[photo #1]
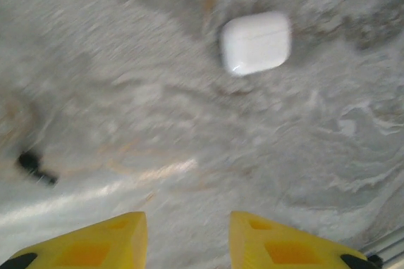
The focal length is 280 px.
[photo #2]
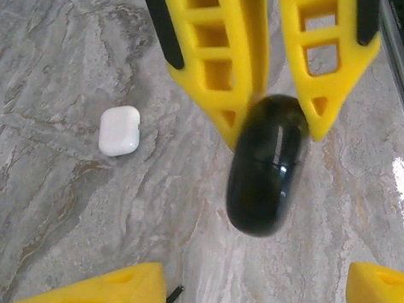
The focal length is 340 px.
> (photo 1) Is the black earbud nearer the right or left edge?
left
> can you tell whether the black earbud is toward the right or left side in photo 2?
right
